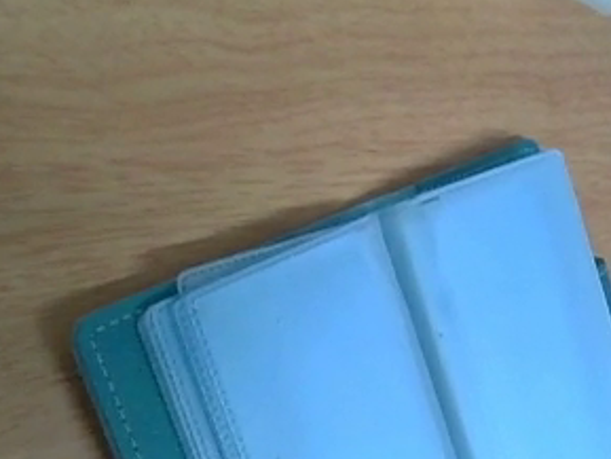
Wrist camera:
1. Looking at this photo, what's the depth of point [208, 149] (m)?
0.186
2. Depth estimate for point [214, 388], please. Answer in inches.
6.4
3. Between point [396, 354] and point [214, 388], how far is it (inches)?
2.0
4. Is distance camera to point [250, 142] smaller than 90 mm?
no
